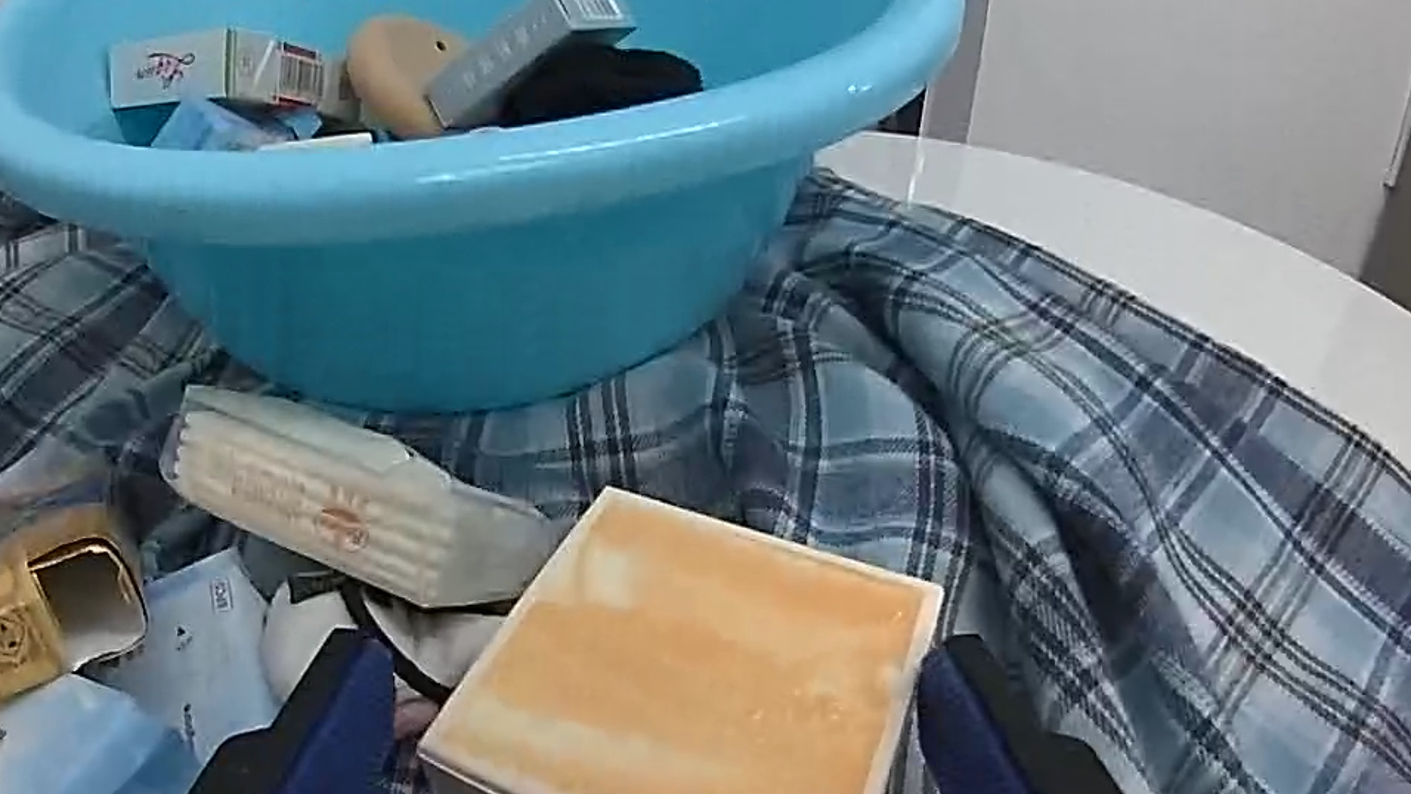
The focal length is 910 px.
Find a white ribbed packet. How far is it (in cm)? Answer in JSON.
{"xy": [342, 504], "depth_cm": 16.5}
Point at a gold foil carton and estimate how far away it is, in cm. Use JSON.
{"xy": [12, 609], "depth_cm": 12.6}
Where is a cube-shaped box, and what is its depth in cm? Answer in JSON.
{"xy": [684, 747], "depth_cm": 11.1}
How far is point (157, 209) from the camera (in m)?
0.146
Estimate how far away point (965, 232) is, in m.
0.324
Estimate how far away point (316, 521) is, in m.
0.165
